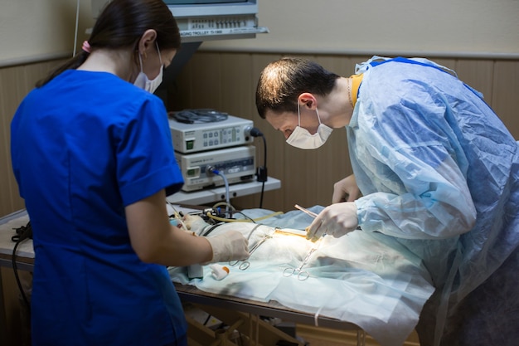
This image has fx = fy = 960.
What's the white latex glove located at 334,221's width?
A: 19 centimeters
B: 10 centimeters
B
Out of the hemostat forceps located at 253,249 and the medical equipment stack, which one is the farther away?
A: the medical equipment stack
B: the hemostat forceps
A
